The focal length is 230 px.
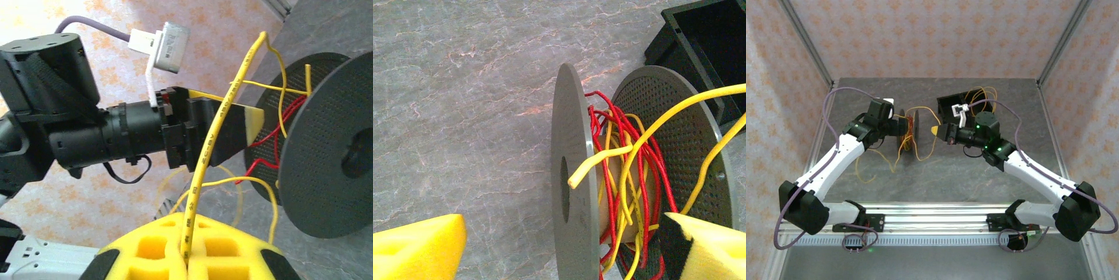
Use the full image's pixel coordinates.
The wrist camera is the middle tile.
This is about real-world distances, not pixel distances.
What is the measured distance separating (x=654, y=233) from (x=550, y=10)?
13.84 inches

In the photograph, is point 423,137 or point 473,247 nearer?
point 473,247

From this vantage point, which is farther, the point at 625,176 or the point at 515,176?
the point at 515,176

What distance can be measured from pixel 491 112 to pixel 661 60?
0.248 m

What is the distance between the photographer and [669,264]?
0.084m

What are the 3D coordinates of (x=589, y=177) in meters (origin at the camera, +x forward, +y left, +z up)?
(0.104, -0.015, -0.017)

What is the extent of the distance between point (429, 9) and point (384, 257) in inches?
15.27

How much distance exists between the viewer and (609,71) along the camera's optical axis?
1.132 feet

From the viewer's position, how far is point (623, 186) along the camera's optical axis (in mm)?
140

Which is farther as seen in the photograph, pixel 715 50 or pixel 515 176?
pixel 715 50

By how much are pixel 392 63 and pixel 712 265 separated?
1.293 ft

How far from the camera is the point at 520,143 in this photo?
0.301 m

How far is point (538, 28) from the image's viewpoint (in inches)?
13.89

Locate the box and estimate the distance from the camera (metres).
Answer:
(711, 35), 0.351 metres

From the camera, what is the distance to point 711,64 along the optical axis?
1.197ft

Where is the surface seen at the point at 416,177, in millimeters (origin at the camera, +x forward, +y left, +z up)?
(276, 170, -45)

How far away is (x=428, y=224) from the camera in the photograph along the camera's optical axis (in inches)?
3.24

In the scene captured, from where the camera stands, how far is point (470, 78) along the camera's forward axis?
319 mm
